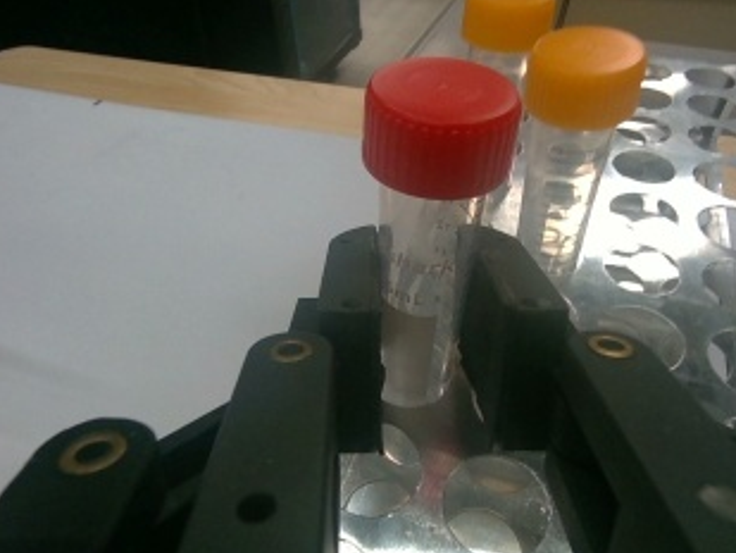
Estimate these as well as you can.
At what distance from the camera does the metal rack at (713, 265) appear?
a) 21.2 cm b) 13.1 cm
b
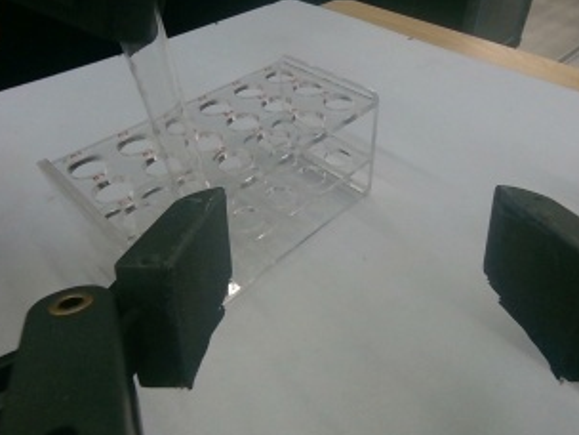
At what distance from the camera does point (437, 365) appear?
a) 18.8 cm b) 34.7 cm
a
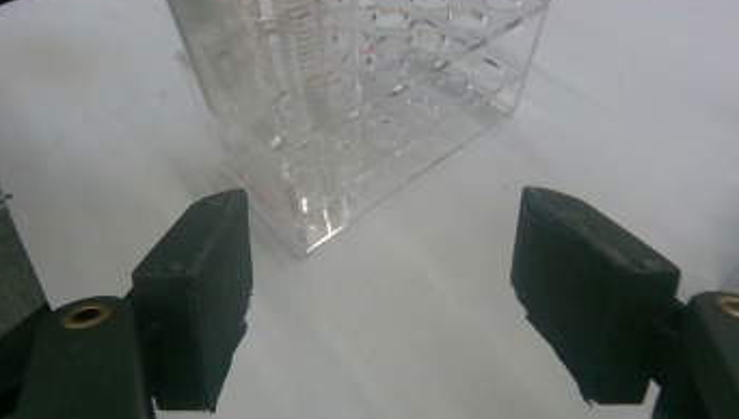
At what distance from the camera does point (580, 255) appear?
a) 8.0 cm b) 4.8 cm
a
